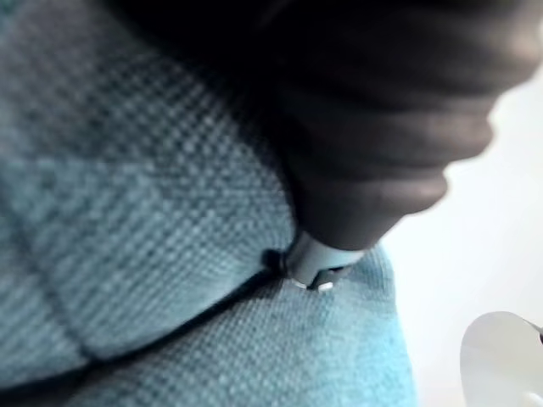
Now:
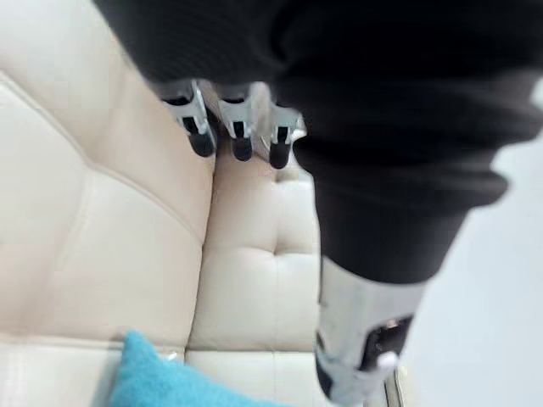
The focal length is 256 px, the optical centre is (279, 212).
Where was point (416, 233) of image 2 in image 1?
on the gripper
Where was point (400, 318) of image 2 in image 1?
on the gripper
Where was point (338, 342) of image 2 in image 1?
moved
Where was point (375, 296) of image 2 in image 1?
moved
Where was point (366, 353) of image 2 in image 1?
on the gripper
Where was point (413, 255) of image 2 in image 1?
on the gripper
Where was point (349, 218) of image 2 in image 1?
on the gripper
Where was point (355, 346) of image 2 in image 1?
moved
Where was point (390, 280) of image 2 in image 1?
on the gripper
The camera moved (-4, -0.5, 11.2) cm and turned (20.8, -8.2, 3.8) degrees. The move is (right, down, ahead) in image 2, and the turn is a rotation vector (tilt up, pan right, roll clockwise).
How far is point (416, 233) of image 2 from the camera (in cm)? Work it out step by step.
Match in image 1: it moves with the camera, so can't triangulate
Depth ≈ 4.9 cm
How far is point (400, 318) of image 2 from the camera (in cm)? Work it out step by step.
Match in image 1: it moves with the camera, so can't triangulate
Depth ≈ 5.8 cm
